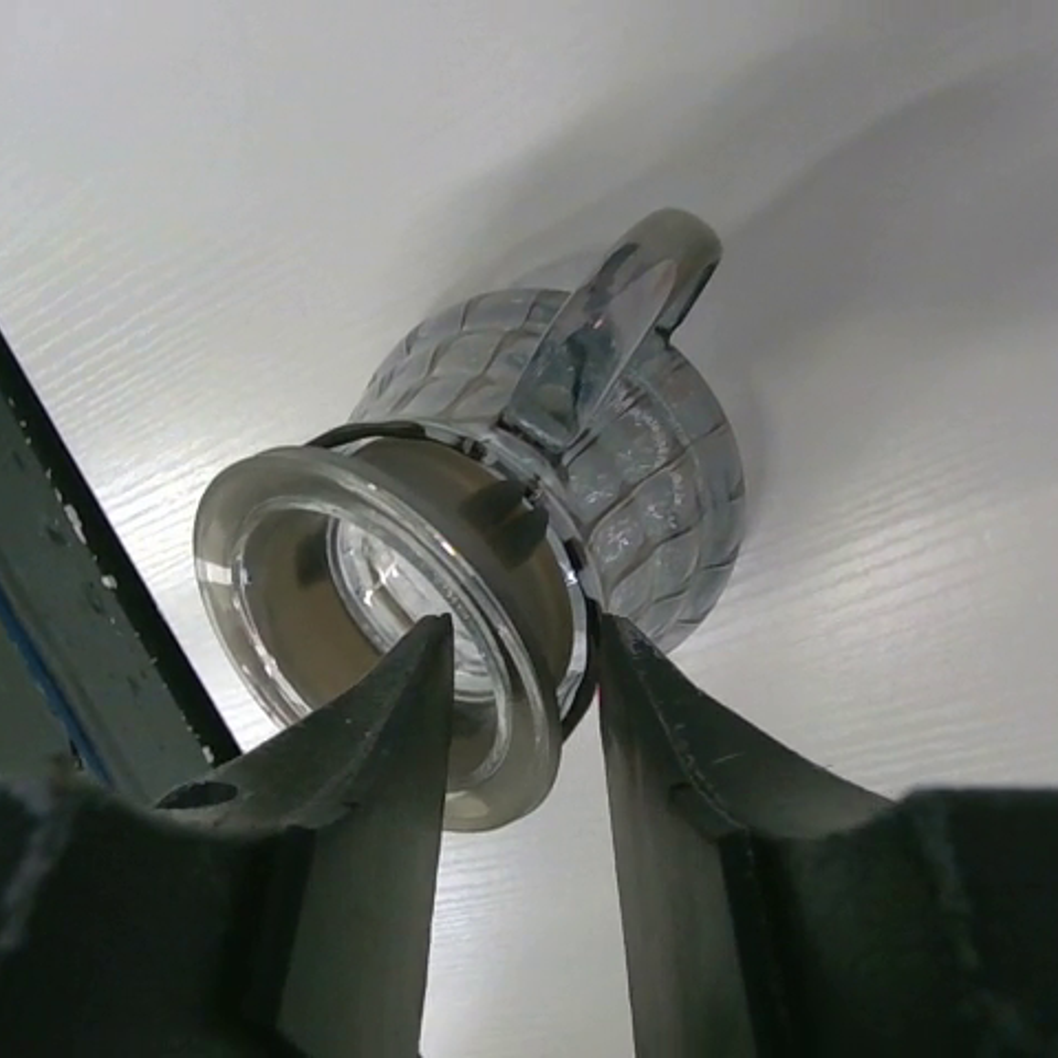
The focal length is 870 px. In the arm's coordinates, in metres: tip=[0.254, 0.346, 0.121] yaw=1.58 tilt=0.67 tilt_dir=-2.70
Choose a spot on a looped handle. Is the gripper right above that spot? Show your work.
Looped handle: pixel (646, 285)
Going straight down, the gripper lands at: (525, 631)
Error right in the picture ≈ 0.010 m
Error up in the picture ≈ 0.058 m
Picture right, in the arm's axes = (cos(yaw), sin(yaw)) = (cos(1.58), sin(1.58)) = (-0.009, 1.000)
Picture up, in the arm's axes = (-sin(yaw), cos(yaw)) = (-1.000, -0.009)
Move = error right * picture right + error up * picture up = 0.010 * (-0.009, 1.000) + 0.058 * (-1.000, -0.009) = (-0.058, 0.009) m
Goal = tip + move = (0.254, 0.346) + (-0.058, 0.009) = (0.196, 0.355) m
Length of the move = sqrt((-0.058)^2 + 0.009^2) = 0.059 m
Lined up (within 0.02 m)? 0.059 >= 0.02, so no
